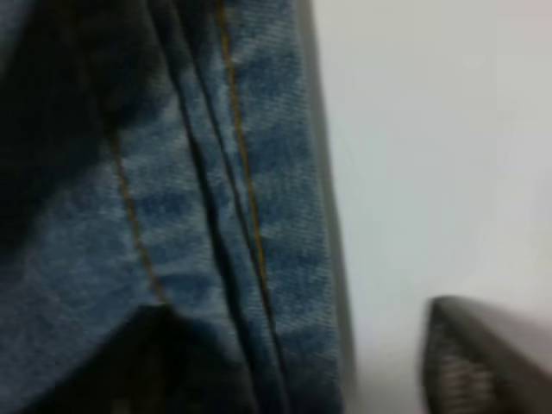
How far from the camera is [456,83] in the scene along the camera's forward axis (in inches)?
4.56

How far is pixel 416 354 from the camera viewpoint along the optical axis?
0.413 ft

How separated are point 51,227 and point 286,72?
0.059 m

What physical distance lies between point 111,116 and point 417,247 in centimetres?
7.3

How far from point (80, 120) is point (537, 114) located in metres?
0.098

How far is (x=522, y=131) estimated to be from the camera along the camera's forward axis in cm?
11.8

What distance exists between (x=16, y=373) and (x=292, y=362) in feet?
0.200

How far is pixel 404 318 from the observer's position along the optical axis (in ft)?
0.409

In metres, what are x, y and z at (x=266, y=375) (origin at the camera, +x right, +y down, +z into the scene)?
(-0.003, 0.038, 0.119)

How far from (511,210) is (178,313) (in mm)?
78

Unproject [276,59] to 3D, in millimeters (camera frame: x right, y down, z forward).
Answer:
(0, -31, 110)

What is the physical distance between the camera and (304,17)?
11.2cm

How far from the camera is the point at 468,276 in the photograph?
12.3 centimetres

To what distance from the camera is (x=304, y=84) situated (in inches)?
4.39

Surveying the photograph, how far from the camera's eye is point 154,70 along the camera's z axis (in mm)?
107

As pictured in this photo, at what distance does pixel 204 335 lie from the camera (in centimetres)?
11.4

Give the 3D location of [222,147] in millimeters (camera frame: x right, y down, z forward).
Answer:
(-12, -13, 111)

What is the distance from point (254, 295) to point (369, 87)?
52mm
